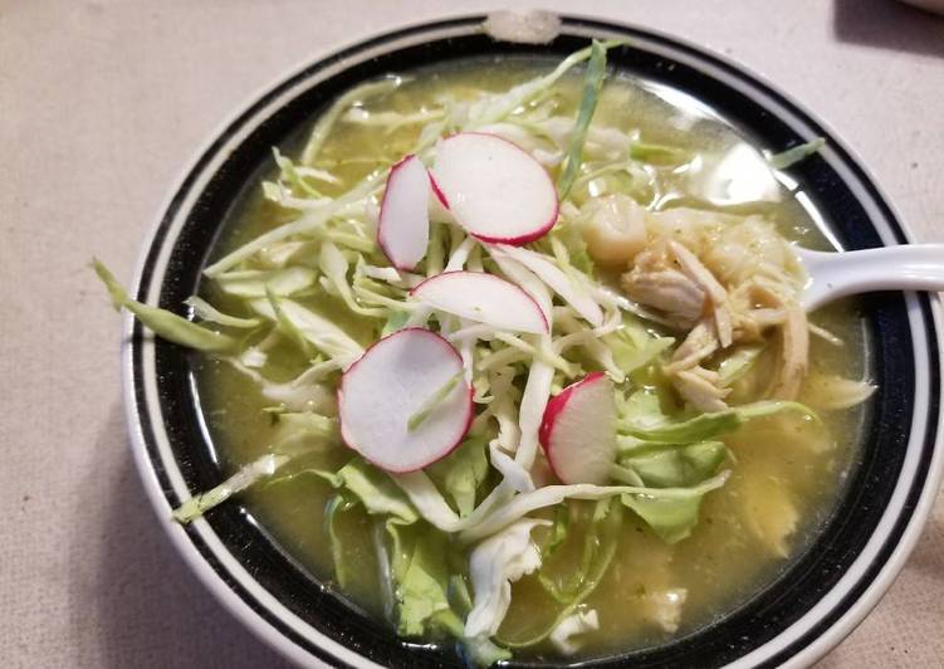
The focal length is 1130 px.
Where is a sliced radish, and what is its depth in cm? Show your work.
Location: (404, 399)
Edges: (373, 463), (438, 335)
Apparent size = √((438 − 373)² + (463 − 335)²) = 144 px
Physical size ≈ 2.9 cm
Distance = focal length × physical size ÷ apparent size = 1130 × 2.9 ÷ 144 = 22.8 cm
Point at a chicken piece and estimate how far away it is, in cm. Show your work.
Location: (708, 288)
Edges: (676, 242), (733, 338)
Apparent size = √((733 − 676)² + (338 − 242)²) = 112 px
Physical size ≈ 2.5 cm
Distance = focal length × physical size ÷ apparent size = 1130 × 2.5 ÷ 112 = 25.2 cm
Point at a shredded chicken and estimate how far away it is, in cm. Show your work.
Location: (720, 297)
Edges: (622, 204), (791, 398)
Apparent size = √((791 − 622)² + (398 − 204)²) = 257 px
Physical size ≈ 5.8 cm
Distance = focal length × physical size ÷ apparent size = 1130 × 5.8 ÷ 257 = 25.5 cm
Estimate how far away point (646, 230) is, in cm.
26.2
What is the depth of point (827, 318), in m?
0.260
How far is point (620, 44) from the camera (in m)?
0.292
